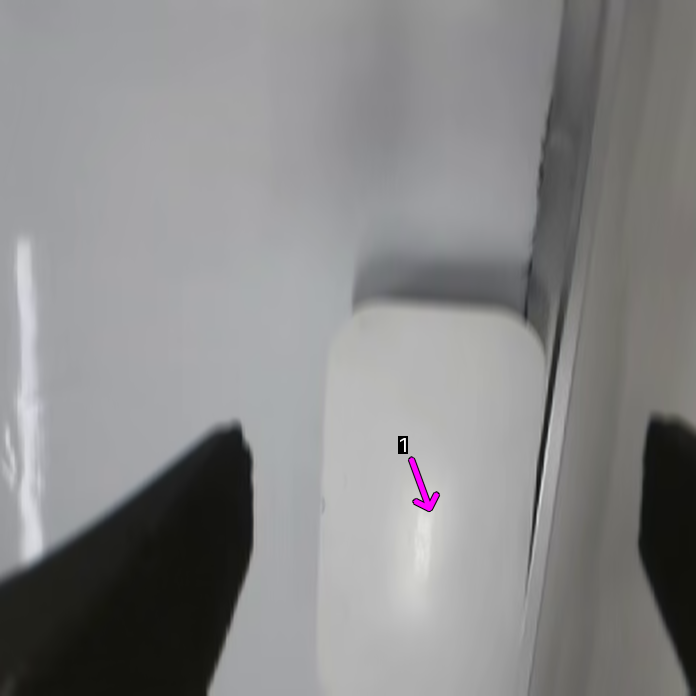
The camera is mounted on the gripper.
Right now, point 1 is 12.9 cm from the gripper tips.
